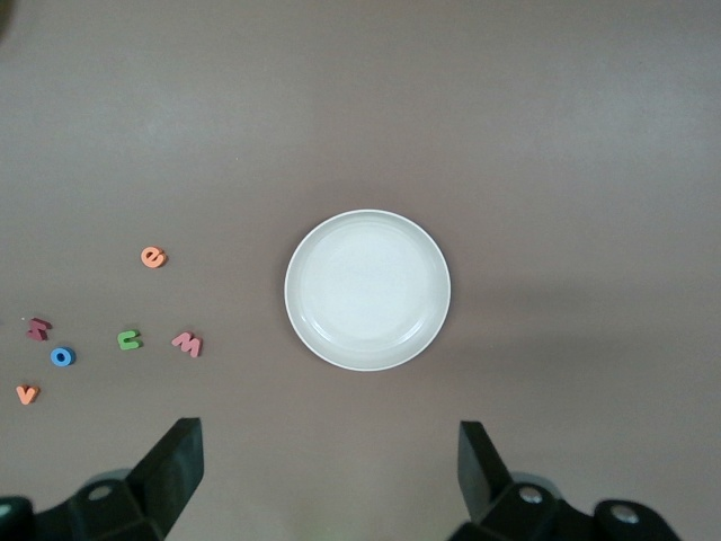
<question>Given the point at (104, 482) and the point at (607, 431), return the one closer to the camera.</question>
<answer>the point at (104, 482)</answer>
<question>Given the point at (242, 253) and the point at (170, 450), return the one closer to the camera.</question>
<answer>the point at (170, 450)</answer>
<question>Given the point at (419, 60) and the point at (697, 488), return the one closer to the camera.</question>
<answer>the point at (419, 60)</answer>
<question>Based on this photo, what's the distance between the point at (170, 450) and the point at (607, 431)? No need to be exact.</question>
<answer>627 mm</answer>
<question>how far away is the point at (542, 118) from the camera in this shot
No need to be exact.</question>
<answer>512 mm</answer>
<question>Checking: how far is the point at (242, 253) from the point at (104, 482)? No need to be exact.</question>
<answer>438 mm</answer>
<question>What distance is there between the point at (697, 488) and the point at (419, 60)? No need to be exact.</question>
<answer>687 mm</answer>
